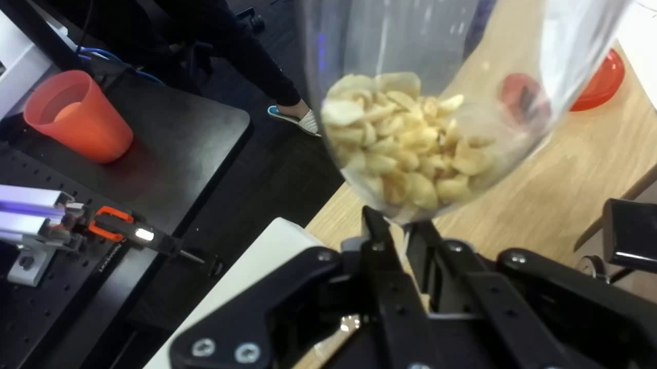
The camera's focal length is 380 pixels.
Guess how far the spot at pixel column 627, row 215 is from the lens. Roughly 18.0 centimeters
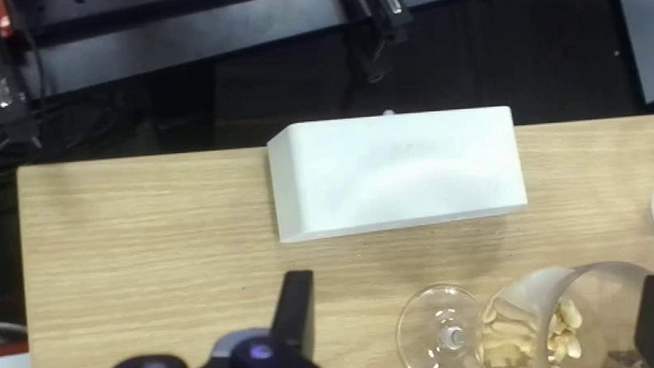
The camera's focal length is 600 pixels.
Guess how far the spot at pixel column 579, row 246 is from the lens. Roughly 50.2 centimeters
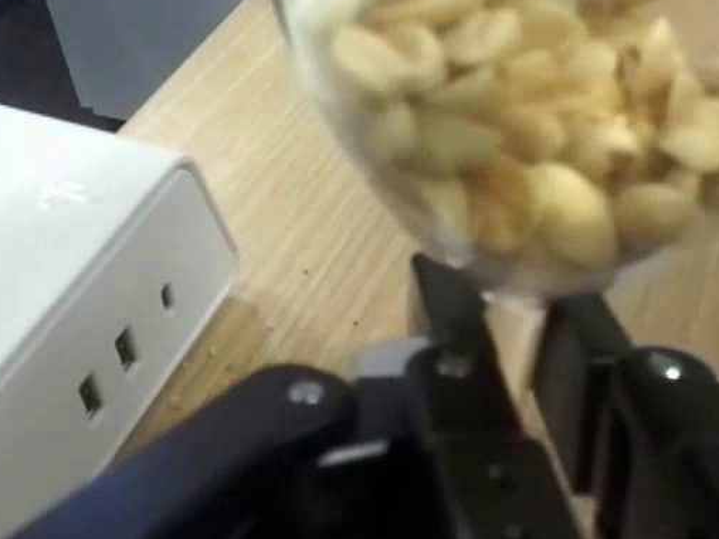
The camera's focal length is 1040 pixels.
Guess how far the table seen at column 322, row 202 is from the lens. Roughly 29.8 centimeters
